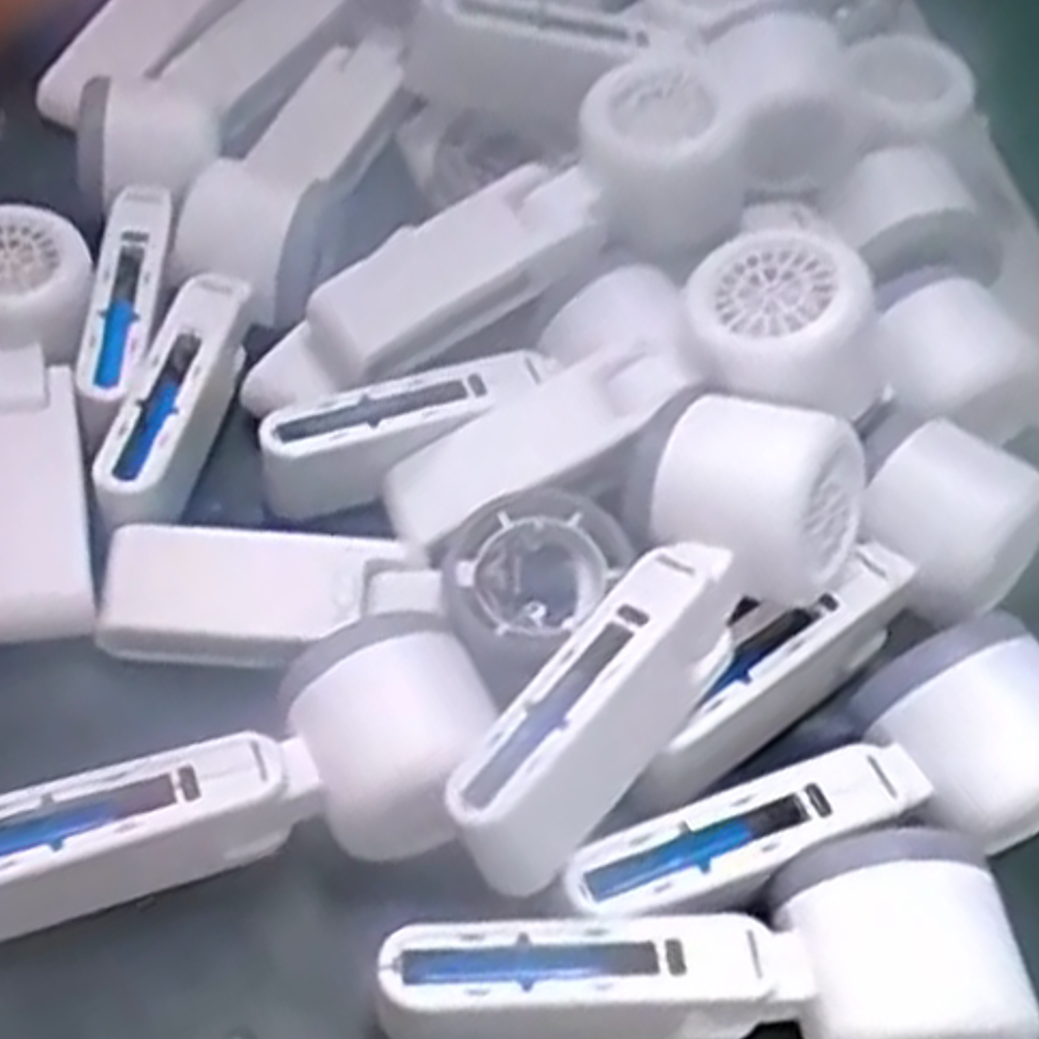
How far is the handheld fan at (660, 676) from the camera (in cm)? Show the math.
Opposite edges: (815, 411), (511, 898)
Physical size ≈ 16.3 cm
Size in pixels = √((815 − 511)² + (898 − 411)²) = 574 px
Focal length ≈ 1480 px
Distance from the camera = focal length × physical size / size in pixels = 1480 × 16.3 / 574 = 42.0 cm
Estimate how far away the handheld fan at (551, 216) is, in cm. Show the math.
Opposite edges: (306, 314), (742, 113)
Physical size ≈ 17.0 cm
Size in pixels = √((742 − 306)² + (314 − 113)²) = 480 px
Distance from the camera = focal length × physical size / size in pixels = 1480 × 17.0 / 480 = 52.4 cm
